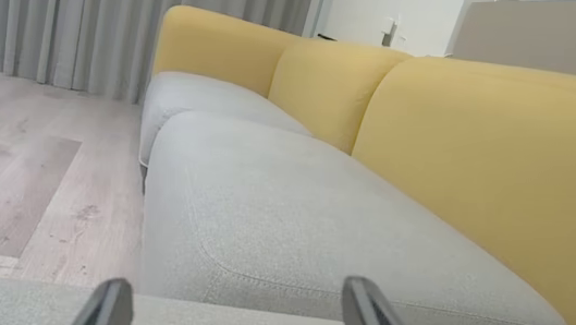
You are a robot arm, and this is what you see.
The distance between the lens and the yellow-backed sofa at <495, 131> is 112 cm.
The depth at the spot at <271, 69> is 282 cm.
Looking at the spot at <54, 127> and the spot at <387, 80>, the one further back is the spot at <54, 127>.
The direct distance between the spot at <195, 101> and the yellow-backed sofa at <495, 131> works out to 100 cm.
The spot at <195, 101> appears at a camera distance of 180 cm.
The vector from the spot at <271, 69> to the spot at <63, 194> has a length of 149 cm.
